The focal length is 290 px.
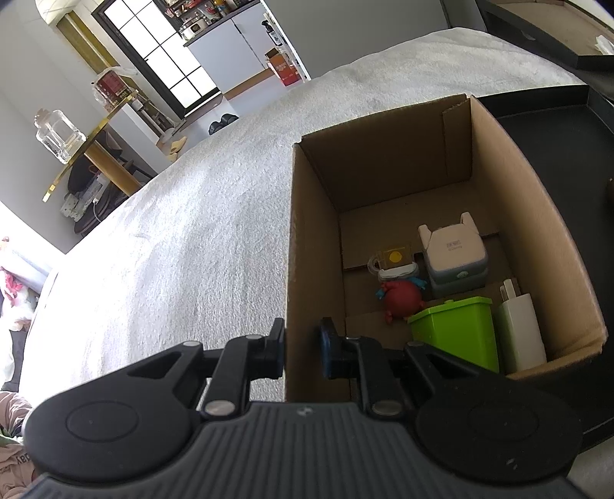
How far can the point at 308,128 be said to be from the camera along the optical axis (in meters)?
0.402

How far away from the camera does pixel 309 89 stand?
48.7 cm

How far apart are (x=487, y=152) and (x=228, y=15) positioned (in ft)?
7.696

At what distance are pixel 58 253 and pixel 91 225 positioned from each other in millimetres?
283

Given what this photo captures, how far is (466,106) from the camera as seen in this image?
0.154 m

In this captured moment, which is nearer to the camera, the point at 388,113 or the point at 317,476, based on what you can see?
the point at 317,476

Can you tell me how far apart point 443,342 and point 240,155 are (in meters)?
0.433

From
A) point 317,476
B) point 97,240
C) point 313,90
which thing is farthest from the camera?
point 97,240

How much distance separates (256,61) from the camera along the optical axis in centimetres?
189.9

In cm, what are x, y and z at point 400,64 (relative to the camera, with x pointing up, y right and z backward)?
(33.3, 17.0, -39.5)

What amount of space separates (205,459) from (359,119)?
0.648ft

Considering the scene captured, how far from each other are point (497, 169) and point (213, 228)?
0.316m

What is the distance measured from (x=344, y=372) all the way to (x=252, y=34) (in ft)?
7.883

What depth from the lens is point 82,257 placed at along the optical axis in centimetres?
64.7

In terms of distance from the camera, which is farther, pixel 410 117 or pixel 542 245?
pixel 410 117

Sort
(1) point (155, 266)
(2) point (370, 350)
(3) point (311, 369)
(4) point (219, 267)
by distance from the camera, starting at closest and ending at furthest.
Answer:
(2) point (370, 350) → (3) point (311, 369) → (4) point (219, 267) → (1) point (155, 266)

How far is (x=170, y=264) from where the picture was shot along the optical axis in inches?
14.11

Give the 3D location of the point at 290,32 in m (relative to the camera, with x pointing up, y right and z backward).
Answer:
(1.007, -0.056, -0.997)

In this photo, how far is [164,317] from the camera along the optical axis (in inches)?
11.83

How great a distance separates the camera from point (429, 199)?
0.697ft

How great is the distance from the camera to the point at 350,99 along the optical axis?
398 mm

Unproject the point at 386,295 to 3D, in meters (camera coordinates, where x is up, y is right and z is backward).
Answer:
(-0.025, 0.052, -0.174)

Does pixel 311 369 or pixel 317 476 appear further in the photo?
pixel 311 369
